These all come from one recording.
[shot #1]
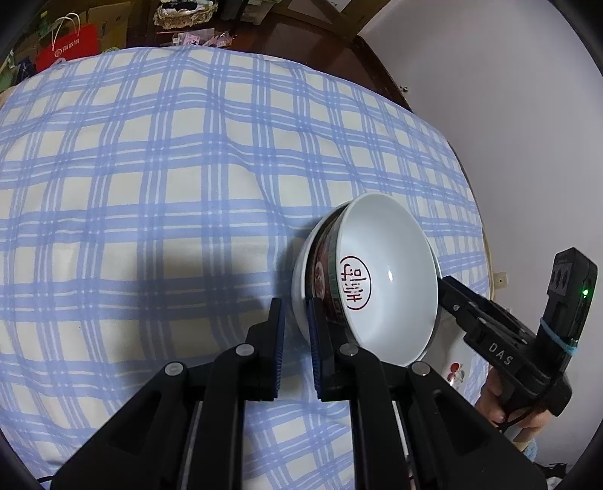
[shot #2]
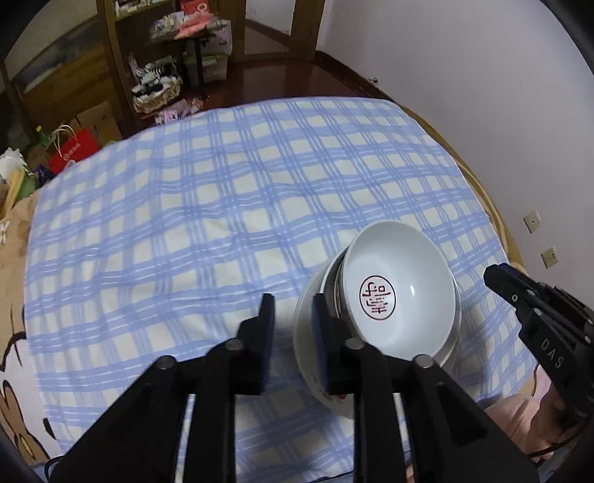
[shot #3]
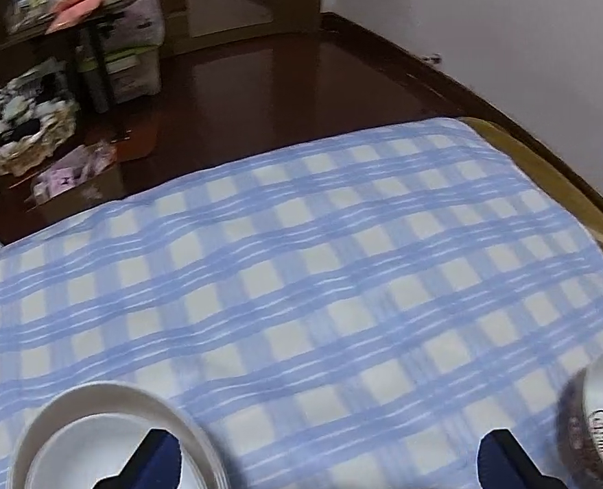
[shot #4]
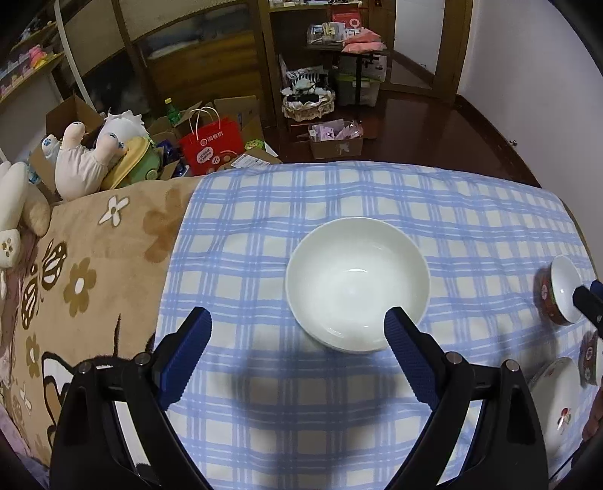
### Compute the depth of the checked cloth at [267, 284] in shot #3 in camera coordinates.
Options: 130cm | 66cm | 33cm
33cm

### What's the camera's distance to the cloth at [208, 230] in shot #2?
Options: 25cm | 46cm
25cm

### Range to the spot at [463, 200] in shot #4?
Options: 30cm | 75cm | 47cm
30cm

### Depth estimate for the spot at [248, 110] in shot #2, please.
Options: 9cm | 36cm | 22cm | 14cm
36cm

